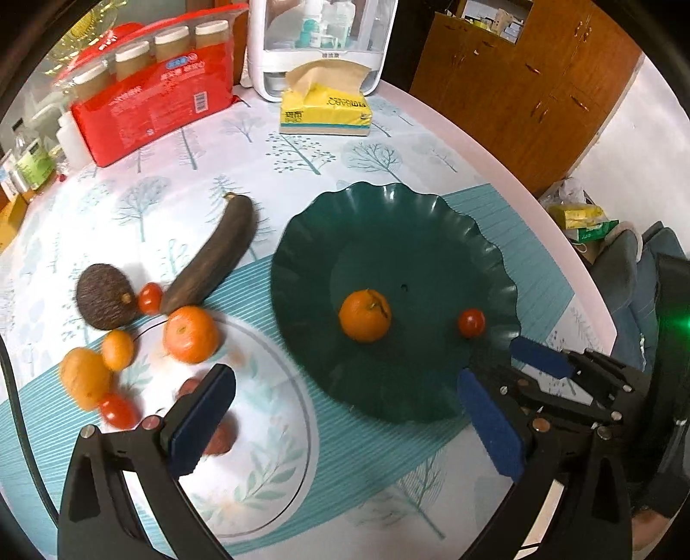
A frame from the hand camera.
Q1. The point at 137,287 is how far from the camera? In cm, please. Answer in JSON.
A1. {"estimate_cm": 20.5}

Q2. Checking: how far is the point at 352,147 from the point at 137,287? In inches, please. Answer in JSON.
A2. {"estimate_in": 12.9}

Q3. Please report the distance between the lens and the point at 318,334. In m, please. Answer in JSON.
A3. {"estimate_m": 0.201}

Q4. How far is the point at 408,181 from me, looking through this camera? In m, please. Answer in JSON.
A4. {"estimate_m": 0.324}

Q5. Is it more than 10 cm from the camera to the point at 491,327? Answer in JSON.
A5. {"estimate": true}

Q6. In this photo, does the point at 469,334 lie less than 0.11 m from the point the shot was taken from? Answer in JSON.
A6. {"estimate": false}

